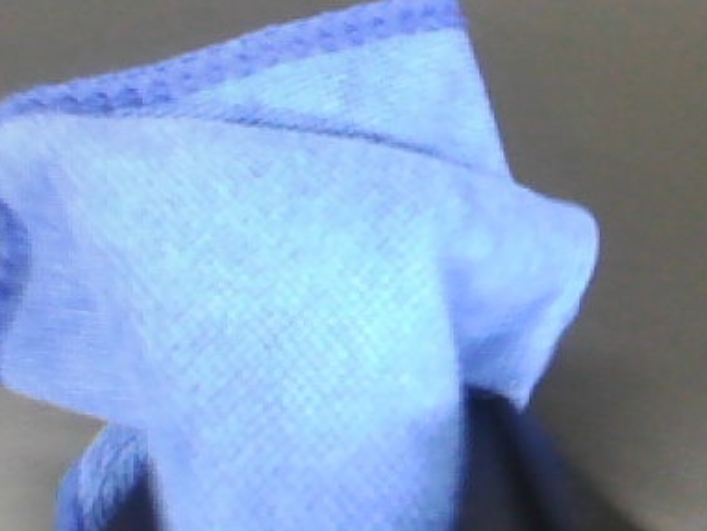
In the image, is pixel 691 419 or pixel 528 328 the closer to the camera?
pixel 528 328

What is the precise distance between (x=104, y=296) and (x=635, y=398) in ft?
0.300

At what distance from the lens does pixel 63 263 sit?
0.363ft

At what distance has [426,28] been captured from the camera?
0.116 meters

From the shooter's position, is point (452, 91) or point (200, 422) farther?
point (452, 91)

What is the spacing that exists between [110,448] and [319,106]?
54mm

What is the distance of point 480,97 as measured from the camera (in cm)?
11.9

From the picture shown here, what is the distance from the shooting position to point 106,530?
9.1cm

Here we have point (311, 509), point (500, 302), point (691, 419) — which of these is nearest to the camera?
point (311, 509)

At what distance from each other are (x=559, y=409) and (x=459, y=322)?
0.049 m

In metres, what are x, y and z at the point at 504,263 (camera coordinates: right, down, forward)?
(0.018, 0.000, 0.113)

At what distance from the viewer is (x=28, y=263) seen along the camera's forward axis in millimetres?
112

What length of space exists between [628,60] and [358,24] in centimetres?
7.2

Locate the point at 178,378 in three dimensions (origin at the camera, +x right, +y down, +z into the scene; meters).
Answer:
(-0.018, 0.012, 0.097)

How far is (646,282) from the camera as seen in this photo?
157 millimetres

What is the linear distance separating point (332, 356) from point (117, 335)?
2.5 cm

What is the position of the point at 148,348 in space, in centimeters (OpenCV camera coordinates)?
(-2.2, 0.9, 9.9)

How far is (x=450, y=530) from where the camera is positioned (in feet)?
0.300

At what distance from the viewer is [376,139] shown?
0.113m

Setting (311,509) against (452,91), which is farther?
(452,91)

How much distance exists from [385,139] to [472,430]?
0.037 meters

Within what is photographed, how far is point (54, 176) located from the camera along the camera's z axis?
106 mm

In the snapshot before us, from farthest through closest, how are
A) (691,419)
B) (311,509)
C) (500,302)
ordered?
(691,419), (500,302), (311,509)
